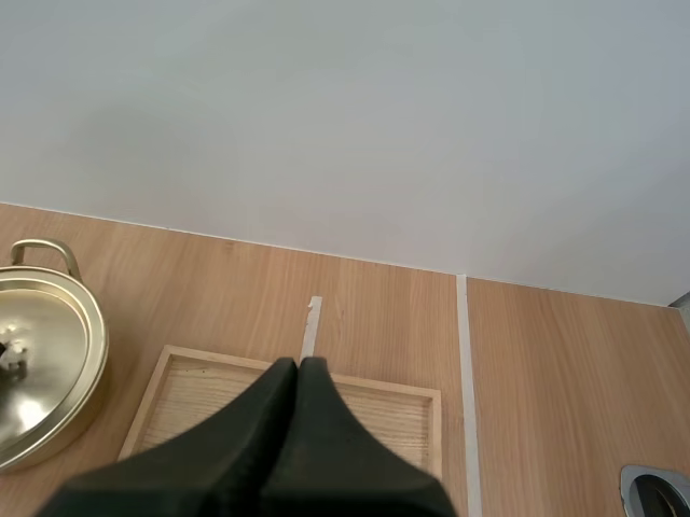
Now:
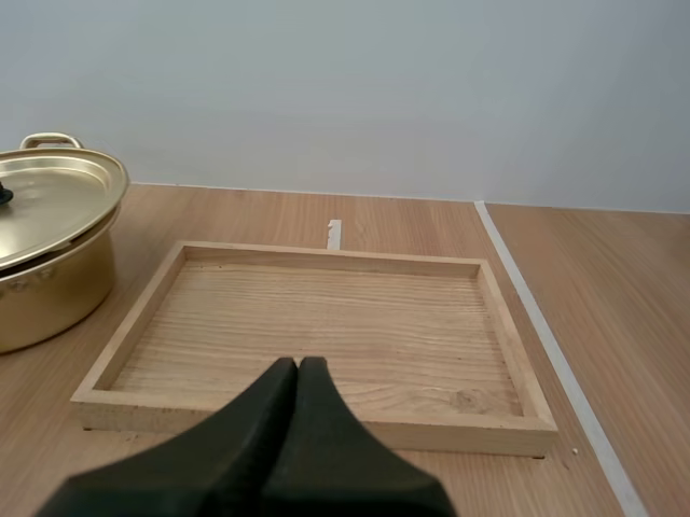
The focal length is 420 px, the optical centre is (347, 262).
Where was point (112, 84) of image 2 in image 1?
[93, 149]
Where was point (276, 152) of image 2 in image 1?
[264, 217]
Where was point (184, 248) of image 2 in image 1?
[171, 356]
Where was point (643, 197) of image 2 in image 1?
[622, 290]
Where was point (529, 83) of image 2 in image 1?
[529, 199]
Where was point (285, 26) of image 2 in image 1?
[273, 125]
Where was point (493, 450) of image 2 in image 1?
out of view
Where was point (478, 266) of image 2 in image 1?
[430, 398]
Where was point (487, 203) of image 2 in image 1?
[469, 277]
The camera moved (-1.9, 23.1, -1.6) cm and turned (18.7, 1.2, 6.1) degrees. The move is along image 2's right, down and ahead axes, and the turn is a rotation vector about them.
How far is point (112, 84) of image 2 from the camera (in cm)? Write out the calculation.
Match in image 1: (93, 149)
Lens distortion: small
With the camera's turn undone = (93, 149) rotated by (-18.7, -1.2, -6.1) degrees = (84, 316)
Shift in y = 316 - 84 = 232 px
Pixels from centre = 316 - 262 = 54 px
Depth = (focal length * move down - pixels from centre * move ahead) / shift = (420 * 23.1 - 54 * (-1.6)) / 232 = (9702 - (-86.4)) / 232 = 9788.4 / 232 = 42.2 cm
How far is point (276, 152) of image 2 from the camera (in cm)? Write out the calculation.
Match in image 1: (264, 217)
Lens distortion: small
With the camera's turn undone = (264, 217) rotated by (-18.7, -1.2, -6.1) degrees = (256, 366)
Shift in y = 366 - 152 = 214 px
Pixels from centre = 366 - 262 = 104 px
Depth = (focal length * move down - pixels from centre * move ahead) / shift = (420 * 23.1 - 104 * (-1.6)) / 214 = (9702 - (-166.4)) / 214 = 9868.4 / 214 = 46.1 cm
